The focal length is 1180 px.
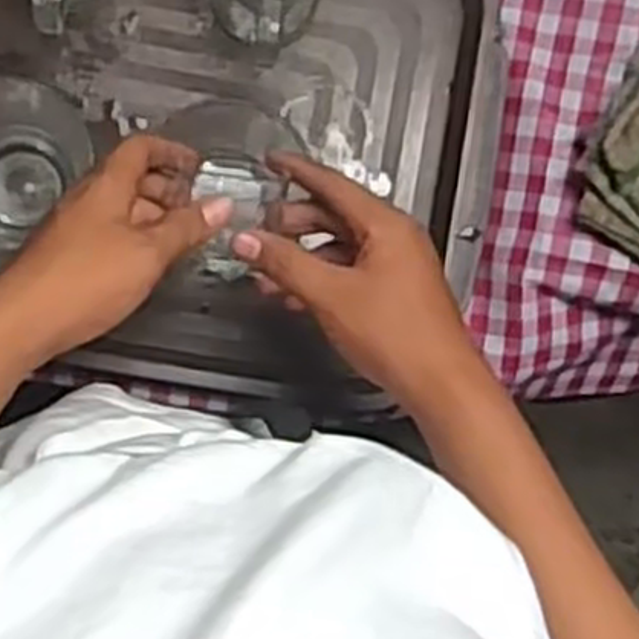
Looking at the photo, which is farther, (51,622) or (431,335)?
(431,335)

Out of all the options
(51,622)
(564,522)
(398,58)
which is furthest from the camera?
(398,58)

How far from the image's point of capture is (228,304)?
73.3cm

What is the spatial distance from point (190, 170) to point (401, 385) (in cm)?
16.1

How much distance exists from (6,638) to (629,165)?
1.623ft

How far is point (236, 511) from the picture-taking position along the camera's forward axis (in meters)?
0.40

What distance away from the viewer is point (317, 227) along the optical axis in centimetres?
61.2

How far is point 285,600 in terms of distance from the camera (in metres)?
0.34

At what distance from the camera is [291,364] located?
738mm

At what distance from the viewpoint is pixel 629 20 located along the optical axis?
744 mm

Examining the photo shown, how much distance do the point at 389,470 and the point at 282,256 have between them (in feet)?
0.57

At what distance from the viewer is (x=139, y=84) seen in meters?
0.75

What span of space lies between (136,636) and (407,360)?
26.0cm

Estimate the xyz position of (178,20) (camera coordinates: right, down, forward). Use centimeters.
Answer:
(-9.0, -19.0, 74.9)

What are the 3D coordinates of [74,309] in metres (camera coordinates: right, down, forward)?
(-0.109, -0.004, 0.516)

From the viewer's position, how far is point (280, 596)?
342mm

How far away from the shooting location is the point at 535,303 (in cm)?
74.8

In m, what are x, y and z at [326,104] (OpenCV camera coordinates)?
(0.004, -0.134, 0.741)

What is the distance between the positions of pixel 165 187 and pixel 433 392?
0.18 meters

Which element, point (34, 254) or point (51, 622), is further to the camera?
point (34, 254)

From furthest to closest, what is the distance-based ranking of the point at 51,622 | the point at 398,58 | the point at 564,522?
the point at 398,58 → the point at 564,522 → the point at 51,622

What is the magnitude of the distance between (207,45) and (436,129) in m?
0.15
